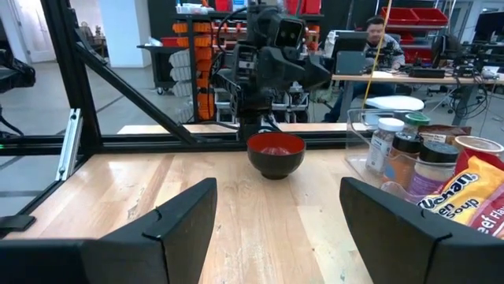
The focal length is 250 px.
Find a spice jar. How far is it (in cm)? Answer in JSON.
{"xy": [390, 125], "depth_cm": 47.0}
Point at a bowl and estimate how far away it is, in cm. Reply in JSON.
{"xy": [276, 148], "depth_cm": 53.3}
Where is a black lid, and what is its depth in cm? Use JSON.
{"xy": [438, 152], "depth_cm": 35.2}
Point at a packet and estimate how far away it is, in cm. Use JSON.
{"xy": [468, 202], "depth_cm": 21.9}
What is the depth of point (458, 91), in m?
2.499
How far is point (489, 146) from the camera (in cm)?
37.5
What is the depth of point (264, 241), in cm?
35.0
